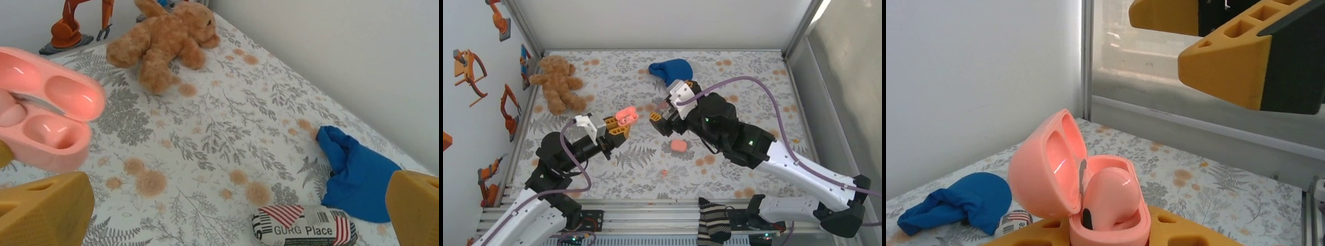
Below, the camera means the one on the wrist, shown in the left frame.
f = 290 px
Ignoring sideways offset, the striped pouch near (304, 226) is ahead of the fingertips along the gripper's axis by 217 millimetres.
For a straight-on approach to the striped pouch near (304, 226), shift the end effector 96 millimetres to the right and 307 millimetres down.
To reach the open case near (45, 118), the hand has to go left.
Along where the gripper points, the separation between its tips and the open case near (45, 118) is 52 millimetres.
